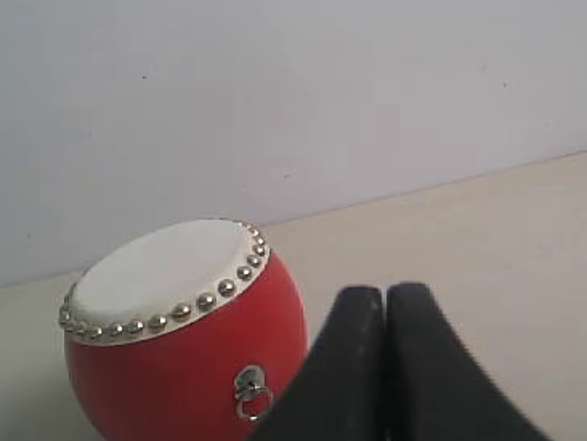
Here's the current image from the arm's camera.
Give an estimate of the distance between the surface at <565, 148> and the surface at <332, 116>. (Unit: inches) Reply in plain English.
The surface at <332, 116> lies at a distance from the surface at <565, 148> of about 8.2 in.
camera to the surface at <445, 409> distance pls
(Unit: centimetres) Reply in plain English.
In camera coordinates, the surface at <445, 409> has a depth of 8.3 cm.
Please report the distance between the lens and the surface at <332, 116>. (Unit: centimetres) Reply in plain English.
From the lens, the surface at <332, 116> is about 68.1 cm away.
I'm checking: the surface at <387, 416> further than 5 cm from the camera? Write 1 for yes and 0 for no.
1
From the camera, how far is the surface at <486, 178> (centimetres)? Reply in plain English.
In this image, the depth of the surface at <486, 178> is roughly 69.2 cm.
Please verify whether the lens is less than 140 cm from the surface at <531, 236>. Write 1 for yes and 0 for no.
1
